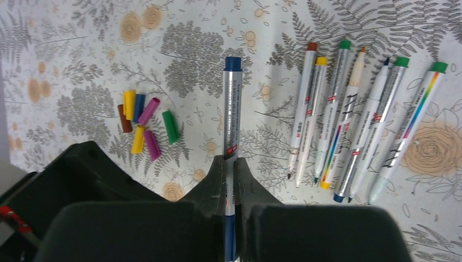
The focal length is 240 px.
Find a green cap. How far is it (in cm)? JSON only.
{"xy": [169, 118], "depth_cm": 29.9}
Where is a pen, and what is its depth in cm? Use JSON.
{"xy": [433, 77], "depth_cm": 17.9}
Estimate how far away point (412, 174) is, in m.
0.202
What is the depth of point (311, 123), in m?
0.225
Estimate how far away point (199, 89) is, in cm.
28.4
